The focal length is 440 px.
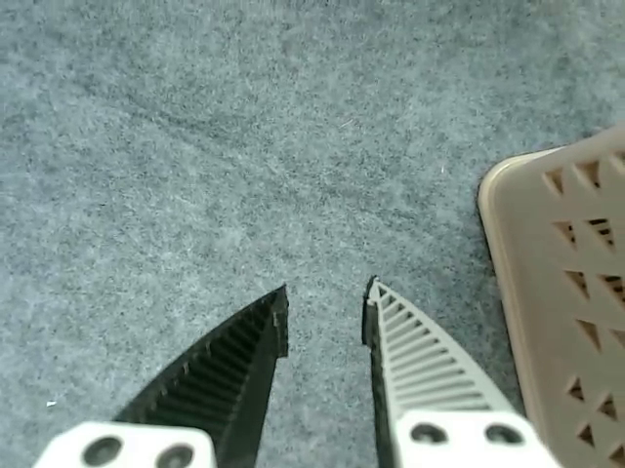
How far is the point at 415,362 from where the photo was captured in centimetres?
9.2

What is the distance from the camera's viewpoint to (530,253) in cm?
14.6

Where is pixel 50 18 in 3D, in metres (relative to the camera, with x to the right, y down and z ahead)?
(-0.105, -0.087, 0.177)

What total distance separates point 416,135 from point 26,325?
0.172 m

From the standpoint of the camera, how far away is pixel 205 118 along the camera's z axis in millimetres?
178

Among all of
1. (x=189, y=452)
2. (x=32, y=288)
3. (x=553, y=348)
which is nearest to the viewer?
(x=189, y=452)

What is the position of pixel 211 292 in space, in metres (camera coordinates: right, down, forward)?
(-0.040, 0.023, 0.176)

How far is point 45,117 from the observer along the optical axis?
0.176 meters

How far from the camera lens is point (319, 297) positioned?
0.583ft

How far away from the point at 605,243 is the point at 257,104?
13.0 cm

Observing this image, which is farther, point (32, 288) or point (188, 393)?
point (32, 288)

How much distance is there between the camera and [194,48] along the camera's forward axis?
179mm

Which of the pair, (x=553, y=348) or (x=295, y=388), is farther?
(x=295, y=388)

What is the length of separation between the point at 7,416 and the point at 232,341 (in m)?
0.126

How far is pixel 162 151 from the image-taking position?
0.582ft

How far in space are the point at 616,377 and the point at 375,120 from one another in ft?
0.392

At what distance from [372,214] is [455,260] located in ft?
0.127

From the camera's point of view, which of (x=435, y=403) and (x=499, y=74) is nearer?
(x=435, y=403)

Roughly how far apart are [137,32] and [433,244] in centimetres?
14.7

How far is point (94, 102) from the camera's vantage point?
0.177 m

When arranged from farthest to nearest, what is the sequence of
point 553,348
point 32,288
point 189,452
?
point 32,288 → point 553,348 → point 189,452

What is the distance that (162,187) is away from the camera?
177 mm

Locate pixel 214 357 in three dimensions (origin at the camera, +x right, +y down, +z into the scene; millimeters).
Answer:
(-22, 28, 101)
